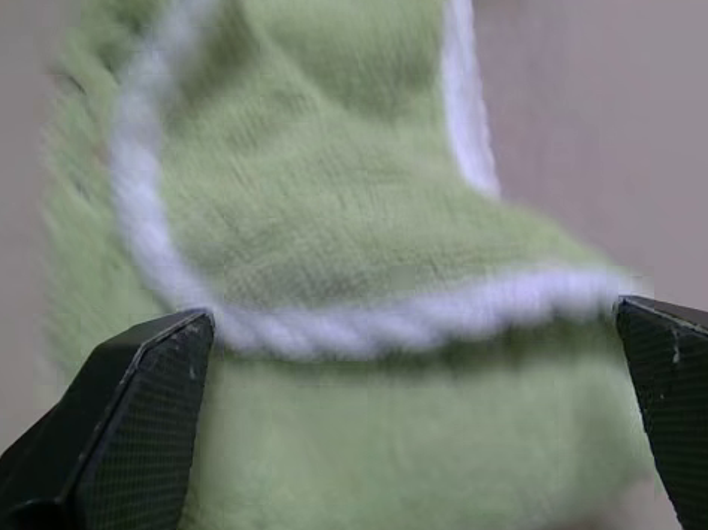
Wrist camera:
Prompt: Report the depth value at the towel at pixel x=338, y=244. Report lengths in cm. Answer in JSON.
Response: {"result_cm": 11.6}

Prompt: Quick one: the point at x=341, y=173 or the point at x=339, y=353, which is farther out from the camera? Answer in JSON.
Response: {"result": "point at x=341, y=173"}

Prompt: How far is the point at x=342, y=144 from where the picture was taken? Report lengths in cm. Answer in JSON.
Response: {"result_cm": 13.3}

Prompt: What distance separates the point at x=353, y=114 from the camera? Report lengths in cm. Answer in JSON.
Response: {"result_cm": 13.9}

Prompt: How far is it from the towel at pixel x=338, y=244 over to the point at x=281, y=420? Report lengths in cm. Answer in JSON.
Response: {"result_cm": 3.5}

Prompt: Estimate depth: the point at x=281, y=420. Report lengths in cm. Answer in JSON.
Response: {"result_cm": 10.4}

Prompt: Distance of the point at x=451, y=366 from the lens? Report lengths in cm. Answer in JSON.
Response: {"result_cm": 10.9}

